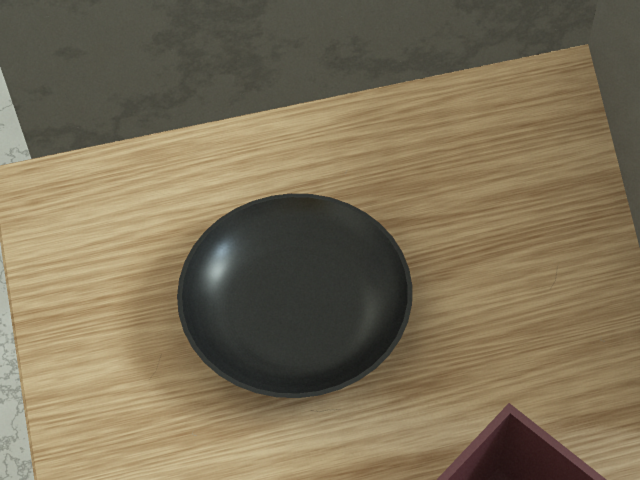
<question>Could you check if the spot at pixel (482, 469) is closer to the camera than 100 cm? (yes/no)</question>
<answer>Yes</answer>
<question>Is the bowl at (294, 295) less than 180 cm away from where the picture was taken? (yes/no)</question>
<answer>Yes</answer>
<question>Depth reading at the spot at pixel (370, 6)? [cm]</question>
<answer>The camera sees the spot at pixel (370, 6) at a depth of 134 cm.</answer>
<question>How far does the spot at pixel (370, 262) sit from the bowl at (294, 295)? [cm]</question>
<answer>Measured point to point, the bowl at (294, 295) and the spot at pixel (370, 262) are 5 cm apart.</answer>
